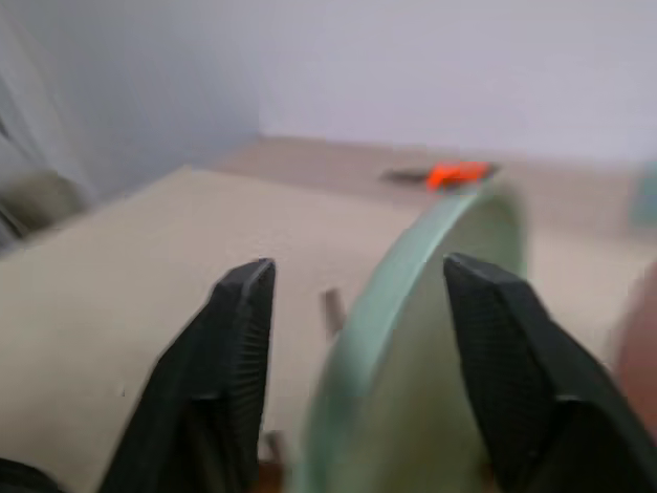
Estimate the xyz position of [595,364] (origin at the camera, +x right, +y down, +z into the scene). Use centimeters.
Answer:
(4.1, 1.8, 6.4)

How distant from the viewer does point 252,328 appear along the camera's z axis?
0.244 ft

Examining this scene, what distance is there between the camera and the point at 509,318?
0.071 m

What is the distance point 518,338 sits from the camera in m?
0.068

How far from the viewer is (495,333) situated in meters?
0.075

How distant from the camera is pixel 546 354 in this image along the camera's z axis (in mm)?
64

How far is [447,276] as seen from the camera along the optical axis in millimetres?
97

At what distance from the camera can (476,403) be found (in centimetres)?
8.1

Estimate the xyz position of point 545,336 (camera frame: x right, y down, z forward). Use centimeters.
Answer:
(3.5, 1.4, 6.7)

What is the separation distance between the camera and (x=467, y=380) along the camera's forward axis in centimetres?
8.5

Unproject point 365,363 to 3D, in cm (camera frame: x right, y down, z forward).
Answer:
(0.8, 2.6, 9.2)

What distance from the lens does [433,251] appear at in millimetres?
108
